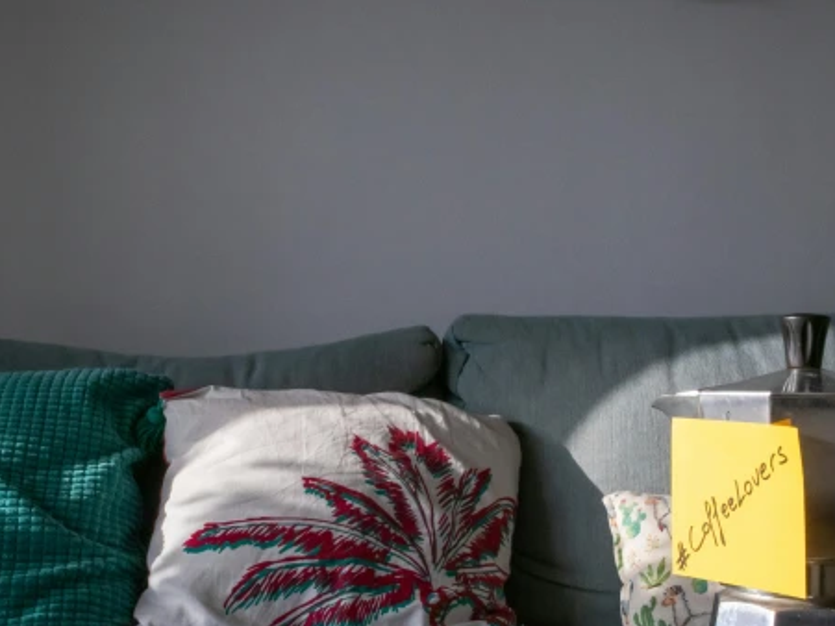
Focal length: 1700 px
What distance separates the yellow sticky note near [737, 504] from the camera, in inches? Roughly 40.0 inches.
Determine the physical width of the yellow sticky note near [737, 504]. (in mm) Roughly 83 millimetres.
